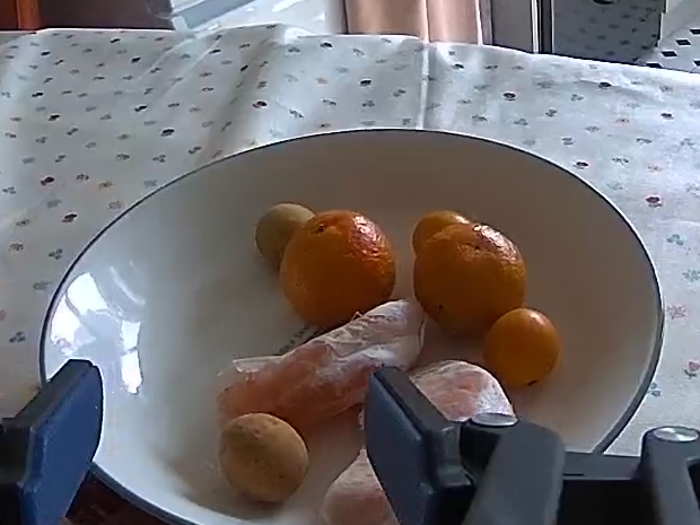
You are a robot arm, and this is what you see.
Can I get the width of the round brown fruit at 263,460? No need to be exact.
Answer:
3 centimetres
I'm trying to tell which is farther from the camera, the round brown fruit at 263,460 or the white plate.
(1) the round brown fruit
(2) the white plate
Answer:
(2) the white plate
